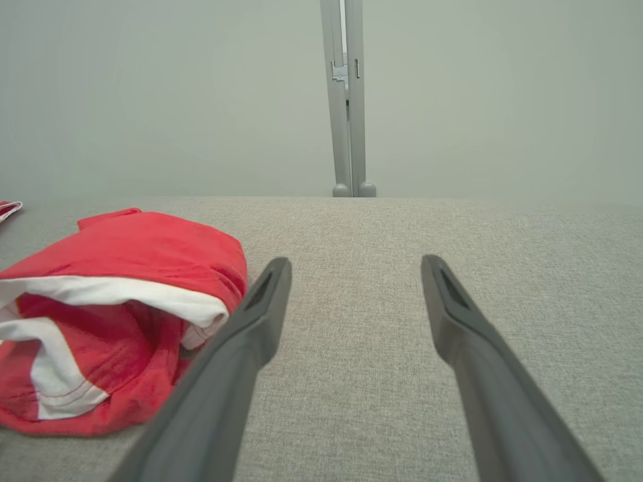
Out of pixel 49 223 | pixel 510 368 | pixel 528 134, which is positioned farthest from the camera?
pixel 528 134

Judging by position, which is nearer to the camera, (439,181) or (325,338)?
(325,338)

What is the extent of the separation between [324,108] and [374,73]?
11.8 centimetres

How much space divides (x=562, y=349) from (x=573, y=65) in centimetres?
59.8

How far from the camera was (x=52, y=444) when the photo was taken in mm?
197

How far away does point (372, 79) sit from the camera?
0.64 meters

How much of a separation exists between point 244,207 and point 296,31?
15.53 inches

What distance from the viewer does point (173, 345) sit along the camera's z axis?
22.0cm

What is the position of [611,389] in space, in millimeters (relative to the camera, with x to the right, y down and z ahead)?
(177, 91, 186)

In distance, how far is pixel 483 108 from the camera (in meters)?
0.63

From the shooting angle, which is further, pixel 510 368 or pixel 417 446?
pixel 417 446

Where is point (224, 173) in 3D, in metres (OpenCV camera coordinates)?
(-0.227, -0.157, 0.788)

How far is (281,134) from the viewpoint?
0.72 meters

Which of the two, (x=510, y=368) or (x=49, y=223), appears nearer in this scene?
(x=510, y=368)

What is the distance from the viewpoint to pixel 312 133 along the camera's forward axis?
0.71 metres

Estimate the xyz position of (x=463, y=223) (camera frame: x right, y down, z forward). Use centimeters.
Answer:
(15.6, -1.8, 35.3)

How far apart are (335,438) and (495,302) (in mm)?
158

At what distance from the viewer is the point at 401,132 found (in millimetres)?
683

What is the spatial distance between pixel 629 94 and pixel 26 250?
969 mm

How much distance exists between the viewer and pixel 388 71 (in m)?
0.63

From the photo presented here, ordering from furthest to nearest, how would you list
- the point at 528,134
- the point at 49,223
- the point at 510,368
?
the point at 528,134 → the point at 49,223 → the point at 510,368

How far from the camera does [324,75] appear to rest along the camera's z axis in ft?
2.12

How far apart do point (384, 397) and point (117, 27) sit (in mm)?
805
